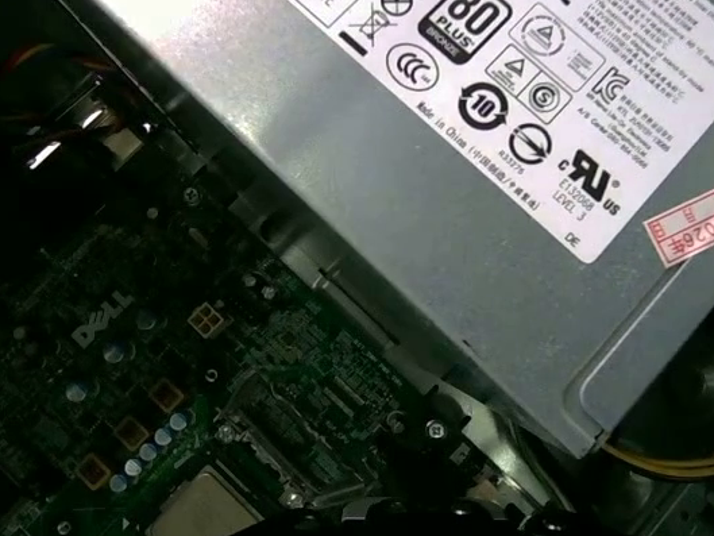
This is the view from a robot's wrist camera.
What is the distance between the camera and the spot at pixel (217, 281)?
About 21.2 centimeters.

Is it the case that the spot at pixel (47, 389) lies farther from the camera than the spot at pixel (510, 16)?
Yes.

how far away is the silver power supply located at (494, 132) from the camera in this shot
About 7.2 centimeters.

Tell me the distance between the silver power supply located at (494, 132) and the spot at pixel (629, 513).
About 20.1 centimeters.

